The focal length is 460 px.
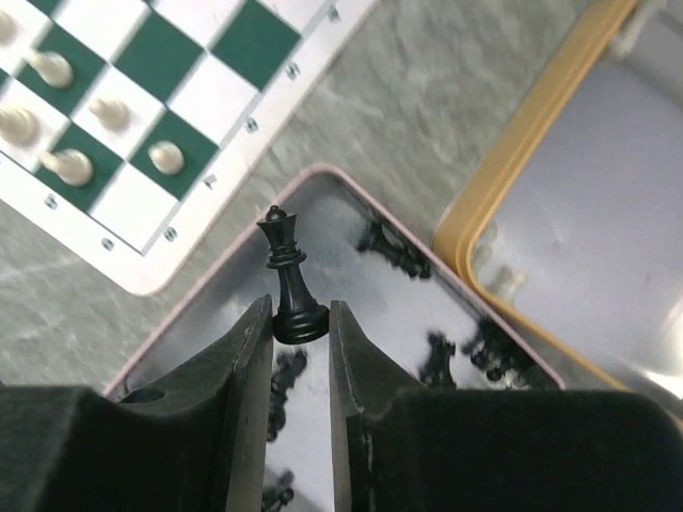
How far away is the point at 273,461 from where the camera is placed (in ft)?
0.199

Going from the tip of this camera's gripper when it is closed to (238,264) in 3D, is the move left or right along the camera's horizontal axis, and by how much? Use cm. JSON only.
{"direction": "left", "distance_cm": 4.5}

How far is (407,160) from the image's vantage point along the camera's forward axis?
26.0cm

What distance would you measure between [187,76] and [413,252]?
15.3 cm

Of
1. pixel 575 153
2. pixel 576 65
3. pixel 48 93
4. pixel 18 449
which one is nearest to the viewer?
pixel 18 449

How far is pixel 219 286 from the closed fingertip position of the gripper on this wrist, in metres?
0.122

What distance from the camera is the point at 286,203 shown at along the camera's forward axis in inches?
10.04

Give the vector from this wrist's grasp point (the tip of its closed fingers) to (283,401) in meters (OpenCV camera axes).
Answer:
(0.004, 0.005, -0.075)

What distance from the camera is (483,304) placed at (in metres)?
0.229

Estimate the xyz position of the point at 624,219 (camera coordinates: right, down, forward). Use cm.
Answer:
(16.1, -2.1, 27.1)

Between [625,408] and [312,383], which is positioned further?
[312,383]

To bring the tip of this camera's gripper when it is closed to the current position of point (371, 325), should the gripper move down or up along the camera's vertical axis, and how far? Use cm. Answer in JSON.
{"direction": "down", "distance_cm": 2.2}

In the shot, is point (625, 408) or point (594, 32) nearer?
point (625, 408)

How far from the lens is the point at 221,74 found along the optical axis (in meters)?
0.245

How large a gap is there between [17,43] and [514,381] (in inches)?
12.86

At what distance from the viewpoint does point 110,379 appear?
0.852 ft

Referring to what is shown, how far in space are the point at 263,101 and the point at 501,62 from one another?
0.437ft

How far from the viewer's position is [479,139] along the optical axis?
0.263 m

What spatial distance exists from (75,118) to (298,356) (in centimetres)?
22.0

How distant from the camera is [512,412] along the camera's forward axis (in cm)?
3.3

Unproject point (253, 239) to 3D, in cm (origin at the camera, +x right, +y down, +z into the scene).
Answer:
(-4.9, -0.9, 25.6)

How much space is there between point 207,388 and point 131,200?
202 millimetres

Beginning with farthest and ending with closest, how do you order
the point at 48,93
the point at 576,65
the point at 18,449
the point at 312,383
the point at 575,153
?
the point at 575,153, the point at 48,93, the point at 576,65, the point at 312,383, the point at 18,449

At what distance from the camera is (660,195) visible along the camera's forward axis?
0.889ft

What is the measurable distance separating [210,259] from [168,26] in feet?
0.417

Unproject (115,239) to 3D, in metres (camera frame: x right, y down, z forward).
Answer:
(-0.125, -0.009, 0.250)

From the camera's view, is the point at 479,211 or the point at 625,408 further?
the point at 479,211
